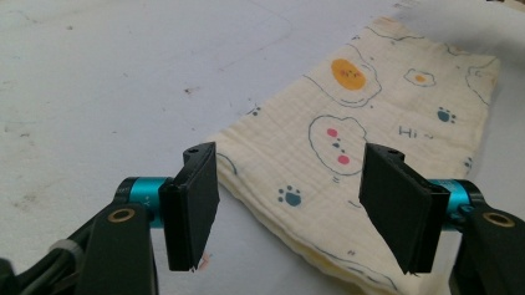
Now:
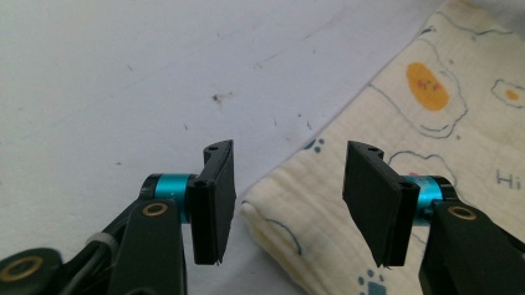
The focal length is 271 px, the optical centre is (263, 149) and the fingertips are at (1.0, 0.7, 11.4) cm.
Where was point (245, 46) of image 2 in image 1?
[212, 58]
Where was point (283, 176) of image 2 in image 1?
[229, 131]
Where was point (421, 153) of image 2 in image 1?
[338, 116]
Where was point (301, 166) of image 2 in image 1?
[242, 124]
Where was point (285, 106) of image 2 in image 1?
[239, 94]
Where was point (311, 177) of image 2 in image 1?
[249, 131]
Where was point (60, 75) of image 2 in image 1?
[75, 80]
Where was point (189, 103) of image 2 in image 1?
[167, 95]
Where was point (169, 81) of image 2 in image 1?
[154, 82]
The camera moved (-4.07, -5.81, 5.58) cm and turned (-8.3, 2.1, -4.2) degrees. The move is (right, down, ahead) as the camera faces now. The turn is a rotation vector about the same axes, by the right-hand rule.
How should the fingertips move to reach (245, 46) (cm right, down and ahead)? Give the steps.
In image 1: (212, 58)
Lens distortion: small
Without the rotation = (212, 58) rotated by (8.3, -2.1, 4.2) degrees = (207, 7)
Disparity in y = 7 - 46 = -39 px
Pixels from centre = 7 - 149 = -142 px
Depth = (focal length * move down - pixels from centre * move ahead) / disparity = (271 * (-5.81) - (-142) * 5.58) / (-39) = (-1574.51 - (-792.36)) / (-39) = -782.15 / (-39) = 20.1 cm
Right of the camera = (x - centre x) * depth / focal length = (245 - 263) * 20.1 / 271 = -1.3 cm
Down from the camera = (y - centre y) * depth / focal length = (46 - 149) * 20.1 / 271 = -7.6 cm
Offset = (right, down, depth) - fingertips = (-1.3, -7.6, 20.1) - (1.0, 0.7, 11.4) = (-2.3, -8.3, 8.7) cm
Would closing now pinch that exact spot? no
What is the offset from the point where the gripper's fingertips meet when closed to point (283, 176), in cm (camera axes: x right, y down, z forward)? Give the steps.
In image 1: (229, 131)
Lens distortion: small
Without the rotation = (229, 131) rotated by (8.3, -2.1, 4.2) degrees = (221, 88)
Disparity in y = 88 - 176 = -88 px
Pixels from centre = 88 - 149 = -61 px
Depth = (focal length * move down - pixels from centre * move ahead) / disparity = (271 * (-5.81) - (-61) * 5.58) / (-88) = (-1574.51 - (-340.38)) / (-88) = -1234.13 / (-88) = 14.0 cm
Right of the camera = (x - centre x) * depth / focal length = (283 - 263) * 14.0 / 271 = 1.0 cm
Down from the camera = (y - centre y) * depth / focal length = (176 - 149) * 14.0 / 271 = 1.4 cm
Offset = (right, down, depth) - fingertips = (1.0, 1.4, 14.0) - (1.0, 0.7, 11.4) = (0.0, 0.7, 2.6) cm
Would closing now pinch that exact spot? no
